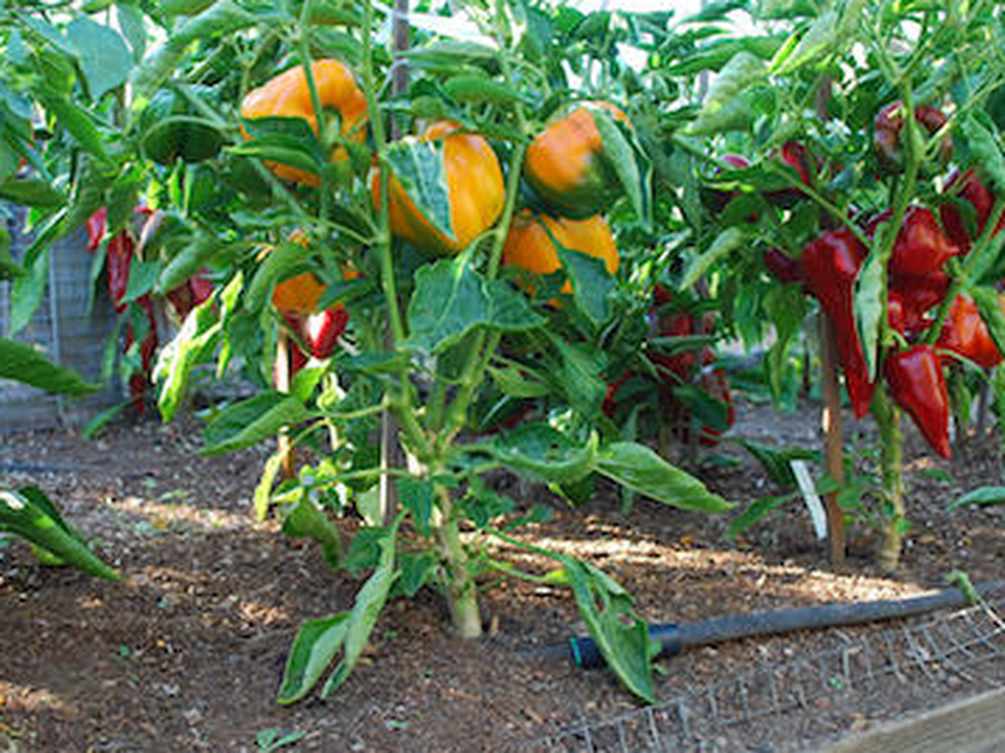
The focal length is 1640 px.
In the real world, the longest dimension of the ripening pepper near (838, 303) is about 0.14m.
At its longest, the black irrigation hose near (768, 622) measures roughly 0.34m.
